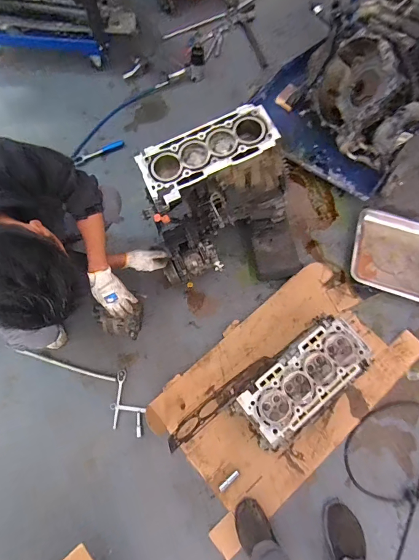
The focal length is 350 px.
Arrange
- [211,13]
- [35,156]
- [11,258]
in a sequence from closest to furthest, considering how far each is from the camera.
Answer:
[11,258]
[35,156]
[211,13]

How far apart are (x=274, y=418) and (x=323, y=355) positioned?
0.839 feet

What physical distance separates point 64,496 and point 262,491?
67.7 centimetres

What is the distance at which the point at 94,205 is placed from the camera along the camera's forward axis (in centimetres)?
108.6

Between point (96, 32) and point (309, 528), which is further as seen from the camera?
point (96, 32)

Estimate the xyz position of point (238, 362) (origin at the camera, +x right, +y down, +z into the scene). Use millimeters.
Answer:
(108, 303, 1311)

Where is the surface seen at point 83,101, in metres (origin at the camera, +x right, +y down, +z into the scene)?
(-0.652, -0.923, 1.842)

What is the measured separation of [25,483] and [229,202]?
1248 millimetres

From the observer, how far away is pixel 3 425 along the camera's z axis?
1.33 meters

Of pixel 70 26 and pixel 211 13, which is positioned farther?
pixel 211 13

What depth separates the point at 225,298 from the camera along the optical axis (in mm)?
1388

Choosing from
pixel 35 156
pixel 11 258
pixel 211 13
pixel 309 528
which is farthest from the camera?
pixel 211 13

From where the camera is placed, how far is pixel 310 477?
3.863ft

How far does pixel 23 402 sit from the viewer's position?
134.4 cm

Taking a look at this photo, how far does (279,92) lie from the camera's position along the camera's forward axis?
163.9 cm

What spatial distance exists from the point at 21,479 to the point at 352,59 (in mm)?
2022

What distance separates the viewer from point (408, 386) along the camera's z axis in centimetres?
129.1

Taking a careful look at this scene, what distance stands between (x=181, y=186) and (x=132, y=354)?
0.64m

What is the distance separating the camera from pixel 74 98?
1845 millimetres

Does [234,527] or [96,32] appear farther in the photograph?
[96,32]

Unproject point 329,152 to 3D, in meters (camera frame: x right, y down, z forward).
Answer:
(0.538, -0.571, 1.590)

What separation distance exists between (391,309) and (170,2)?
198.9 centimetres

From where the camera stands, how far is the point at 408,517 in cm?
114.2
